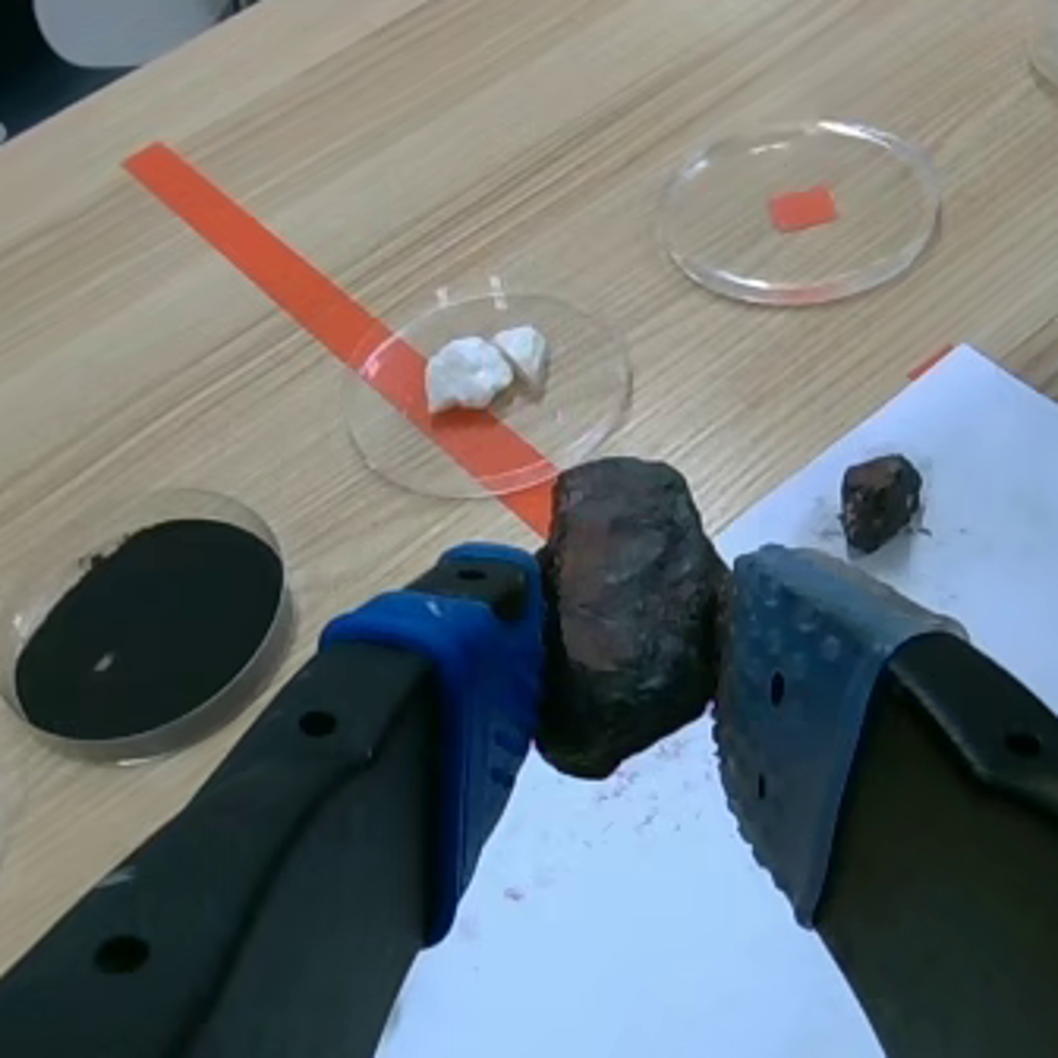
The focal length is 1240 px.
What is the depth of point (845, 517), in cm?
31.5
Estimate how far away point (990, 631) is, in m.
0.300
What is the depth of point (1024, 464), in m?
0.327
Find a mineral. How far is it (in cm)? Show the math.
Position in the image: (625, 602)
Edge pixels: (629, 757), (634, 458)
Size in pixels = √((634 - 629)² + (757 - 458)²) = 299 px
True size ≈ 3.4 cm
Depth = focal length × true size / size in pixels = 1240 × 3.4 / 299 = 14.1 cm
